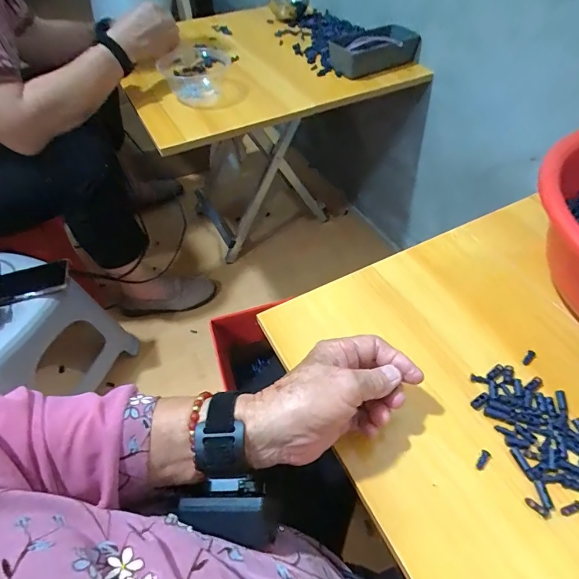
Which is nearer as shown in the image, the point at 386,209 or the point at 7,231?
the point at 7,231

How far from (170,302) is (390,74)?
763 millimetres

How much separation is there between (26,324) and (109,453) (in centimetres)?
54.9

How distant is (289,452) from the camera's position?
27.9cm

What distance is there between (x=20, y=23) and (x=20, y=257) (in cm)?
54.9

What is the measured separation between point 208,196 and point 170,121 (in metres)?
0.56

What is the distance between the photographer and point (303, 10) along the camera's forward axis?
98.8 cm

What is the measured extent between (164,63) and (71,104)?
23.5 cm

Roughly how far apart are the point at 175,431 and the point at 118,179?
692 millimetres

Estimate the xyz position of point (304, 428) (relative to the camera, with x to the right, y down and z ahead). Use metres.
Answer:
(0.010, 0.098, 0.270)

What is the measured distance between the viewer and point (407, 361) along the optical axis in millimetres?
320

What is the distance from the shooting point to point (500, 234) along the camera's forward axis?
0.50 m

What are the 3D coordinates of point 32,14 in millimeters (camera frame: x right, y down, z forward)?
(-532, -569, 794)

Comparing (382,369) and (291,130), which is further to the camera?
(291,130)

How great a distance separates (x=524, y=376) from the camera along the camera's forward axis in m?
0.37

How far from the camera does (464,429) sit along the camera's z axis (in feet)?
1.13

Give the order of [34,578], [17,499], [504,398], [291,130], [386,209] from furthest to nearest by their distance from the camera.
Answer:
[386,209], [291,130], [504,398], [17,499], [34,578]

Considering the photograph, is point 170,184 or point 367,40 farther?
point 170,184

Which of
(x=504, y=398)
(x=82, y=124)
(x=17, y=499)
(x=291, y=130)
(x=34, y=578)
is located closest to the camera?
(x=34, y=578)

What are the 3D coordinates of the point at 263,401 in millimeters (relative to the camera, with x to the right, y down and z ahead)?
(-19, 82, 278)

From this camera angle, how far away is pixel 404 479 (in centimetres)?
32.1

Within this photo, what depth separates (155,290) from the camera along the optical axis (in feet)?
3.30

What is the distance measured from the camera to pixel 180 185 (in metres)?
1.47
